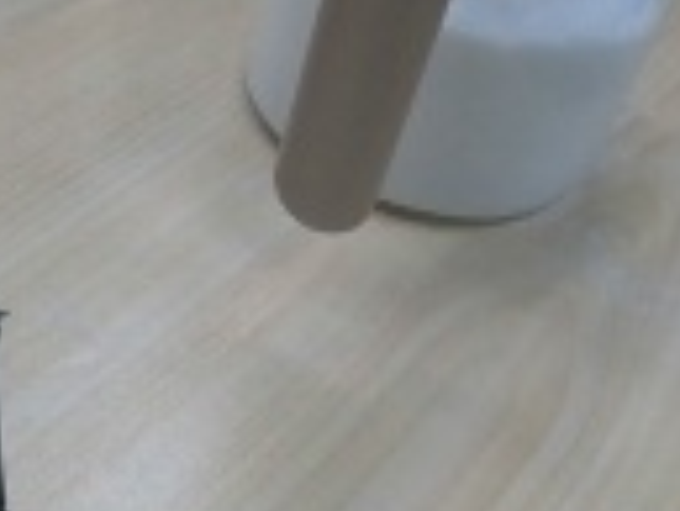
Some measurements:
Prompt: How far is point x=545, y=392 from me, looking through this camera?
Response: 206mm.

Prompt: Which is the more distant of point x=408, y=28 and point x=577, y=7?
Response: Point x=577, y=7.

Prompt: Find the distance between the jar at pixel x=492, y=23 and the camera. It may not be in the frame, in which case answer skip.
Response: 197mm.

